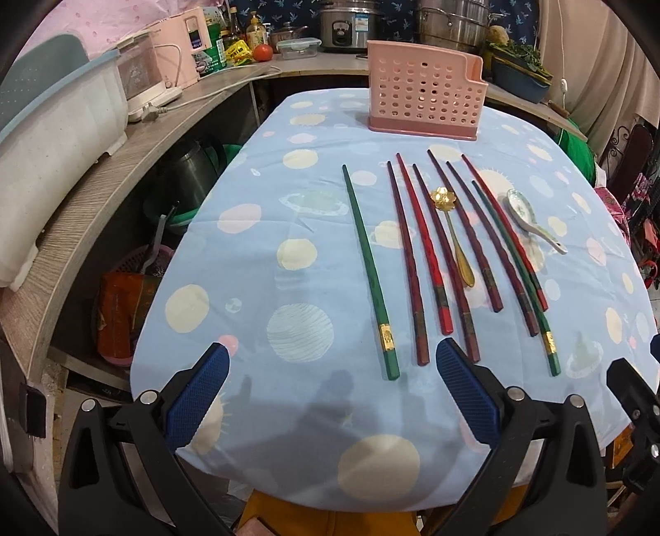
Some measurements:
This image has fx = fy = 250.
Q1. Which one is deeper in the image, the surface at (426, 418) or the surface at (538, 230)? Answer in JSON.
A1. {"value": "surface at (538, 230)"}

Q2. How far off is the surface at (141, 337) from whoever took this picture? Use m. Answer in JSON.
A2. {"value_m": 0.178}

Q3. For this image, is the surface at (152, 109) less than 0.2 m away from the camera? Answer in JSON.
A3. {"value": false}

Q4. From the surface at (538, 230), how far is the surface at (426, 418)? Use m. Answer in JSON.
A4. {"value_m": 0.215}

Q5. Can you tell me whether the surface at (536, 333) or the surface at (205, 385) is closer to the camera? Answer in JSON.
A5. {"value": "surface at (205, 385)"}

